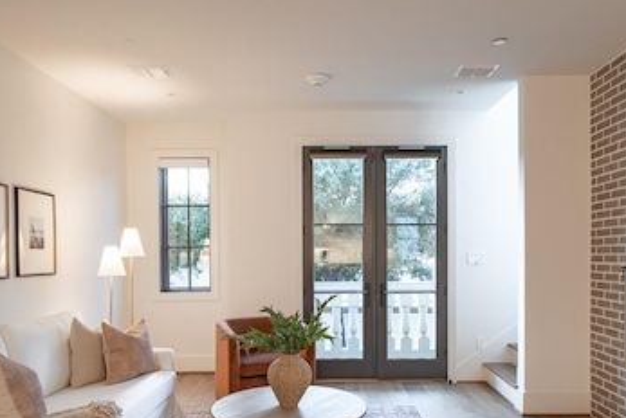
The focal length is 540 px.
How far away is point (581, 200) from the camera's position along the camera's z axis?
4.31 m

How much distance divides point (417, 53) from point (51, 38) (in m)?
2.41

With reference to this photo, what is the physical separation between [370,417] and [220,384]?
49.9 inches

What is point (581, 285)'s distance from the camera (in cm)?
424

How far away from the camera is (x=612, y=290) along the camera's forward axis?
387 centimetres

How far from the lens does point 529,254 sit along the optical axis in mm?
4278

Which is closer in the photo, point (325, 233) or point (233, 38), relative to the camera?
point (233, 38)

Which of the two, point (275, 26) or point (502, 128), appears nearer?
point (275, 26)

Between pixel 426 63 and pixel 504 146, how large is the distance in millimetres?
1844

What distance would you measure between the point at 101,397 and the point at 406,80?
3.23m

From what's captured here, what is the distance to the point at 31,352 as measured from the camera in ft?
10.8

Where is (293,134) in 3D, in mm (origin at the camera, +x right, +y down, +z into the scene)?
(-193, -733, 5529)

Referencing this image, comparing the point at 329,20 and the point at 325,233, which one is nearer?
the point at 329,20

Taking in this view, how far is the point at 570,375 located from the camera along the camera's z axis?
4.17 meters

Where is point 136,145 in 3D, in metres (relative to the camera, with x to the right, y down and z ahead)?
(-1.90, -0.67, 5.96)

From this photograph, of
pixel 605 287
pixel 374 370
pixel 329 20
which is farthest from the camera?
pixel 374 370

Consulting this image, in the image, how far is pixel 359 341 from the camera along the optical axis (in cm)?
534

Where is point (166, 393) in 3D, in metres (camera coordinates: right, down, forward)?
(-1.02, 1.30, 3.69)

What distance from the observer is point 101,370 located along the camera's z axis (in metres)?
3.67

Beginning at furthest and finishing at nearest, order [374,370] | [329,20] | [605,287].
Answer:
[374,370] → [605,287] → [329,20]

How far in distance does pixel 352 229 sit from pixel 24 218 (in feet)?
9.48

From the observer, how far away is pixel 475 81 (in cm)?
449

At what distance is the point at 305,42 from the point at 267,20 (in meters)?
0.40
